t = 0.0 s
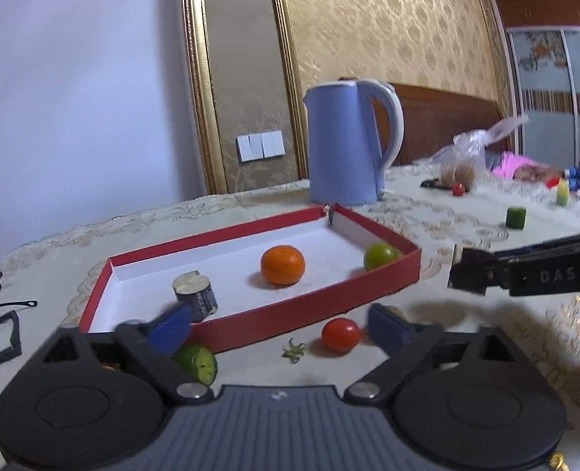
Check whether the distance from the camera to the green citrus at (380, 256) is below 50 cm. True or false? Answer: true
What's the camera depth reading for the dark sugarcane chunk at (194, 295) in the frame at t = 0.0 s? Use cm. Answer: 23.8
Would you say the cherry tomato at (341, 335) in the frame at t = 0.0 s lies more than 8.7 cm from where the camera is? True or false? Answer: true
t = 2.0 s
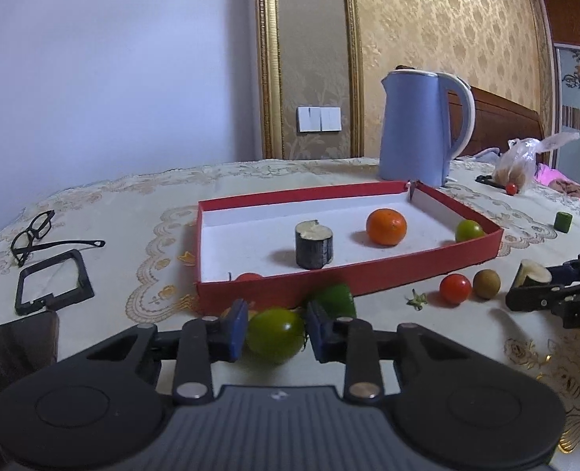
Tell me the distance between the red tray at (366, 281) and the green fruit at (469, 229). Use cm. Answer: 15.3
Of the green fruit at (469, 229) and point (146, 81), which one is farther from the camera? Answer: point (146, 81)
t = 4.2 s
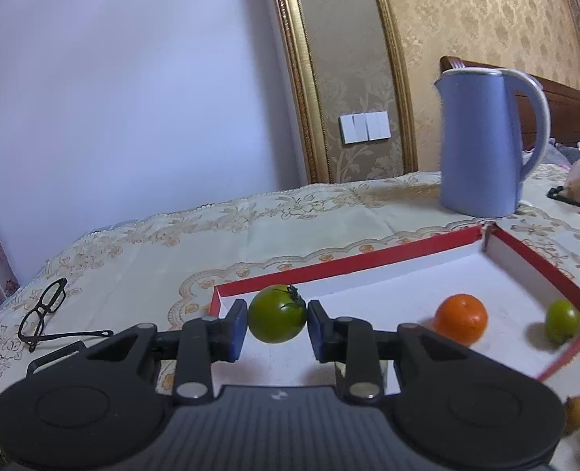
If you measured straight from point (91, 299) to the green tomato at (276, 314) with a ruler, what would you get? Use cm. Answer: 34.8
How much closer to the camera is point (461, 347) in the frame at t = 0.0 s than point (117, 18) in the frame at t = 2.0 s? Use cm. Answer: 57.9
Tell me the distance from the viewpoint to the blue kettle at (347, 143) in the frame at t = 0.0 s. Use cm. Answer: 50.1
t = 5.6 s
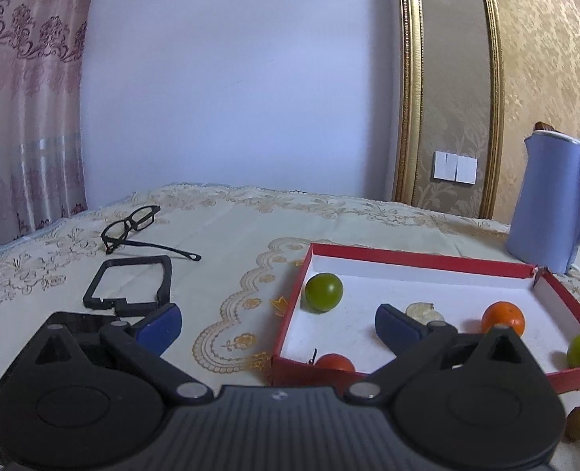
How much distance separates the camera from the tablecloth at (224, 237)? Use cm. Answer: 42.8
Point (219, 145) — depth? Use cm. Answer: 96.4
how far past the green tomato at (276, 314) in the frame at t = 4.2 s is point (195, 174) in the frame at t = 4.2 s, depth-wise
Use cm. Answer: 74.2
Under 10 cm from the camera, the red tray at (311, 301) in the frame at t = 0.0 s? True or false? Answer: false
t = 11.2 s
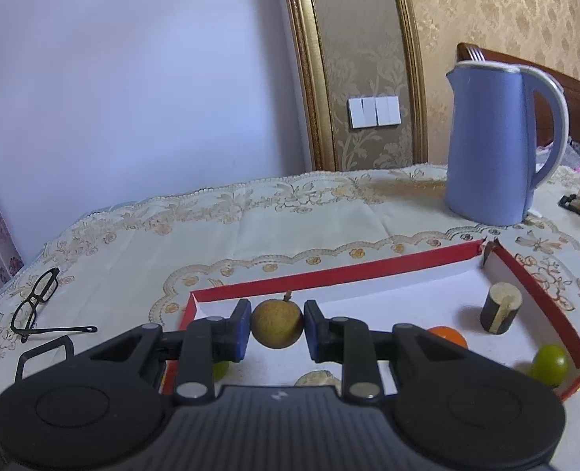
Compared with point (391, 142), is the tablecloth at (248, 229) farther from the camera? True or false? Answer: false
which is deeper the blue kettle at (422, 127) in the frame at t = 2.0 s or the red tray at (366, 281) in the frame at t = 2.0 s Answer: blue kettle
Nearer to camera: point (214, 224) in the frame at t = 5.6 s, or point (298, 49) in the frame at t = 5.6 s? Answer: point (214, 224) in the frame at t = 5.6 s
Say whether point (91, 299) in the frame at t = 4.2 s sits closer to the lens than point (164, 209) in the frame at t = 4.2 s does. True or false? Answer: true
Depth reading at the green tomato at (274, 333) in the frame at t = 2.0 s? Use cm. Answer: 15.3
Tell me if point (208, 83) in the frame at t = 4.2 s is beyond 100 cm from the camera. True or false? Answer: false
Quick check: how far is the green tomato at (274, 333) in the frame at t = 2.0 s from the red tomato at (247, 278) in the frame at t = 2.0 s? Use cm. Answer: 6.3
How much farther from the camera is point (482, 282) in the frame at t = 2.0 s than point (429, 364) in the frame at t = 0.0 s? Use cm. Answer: 13.8
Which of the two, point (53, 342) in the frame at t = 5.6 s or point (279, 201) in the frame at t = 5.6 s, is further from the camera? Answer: point (279, 201) in the frame at t = 5.6 s
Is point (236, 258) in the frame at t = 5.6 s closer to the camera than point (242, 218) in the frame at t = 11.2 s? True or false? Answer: true
